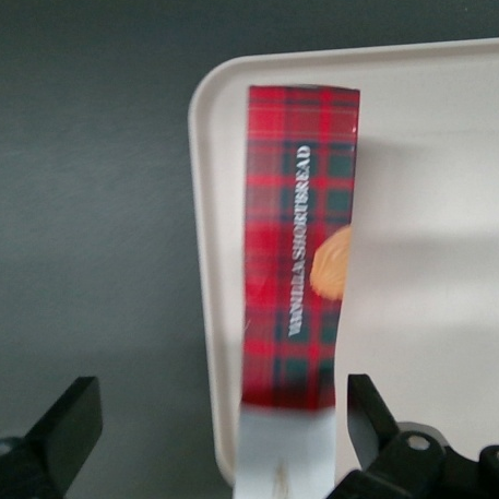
Looking at the image, how far left or right of the fingertips is the cream tray @ (467, 193) (inches)? Number only. Use signs: + is right.
+5.6

How far must I push the gripper forward so the fingertips line up with the cream tray @ (467, 193) (inches)? Number only.
4.0

State whether the red cookie box @ (297, 248) appears left or right of the gripper.
right

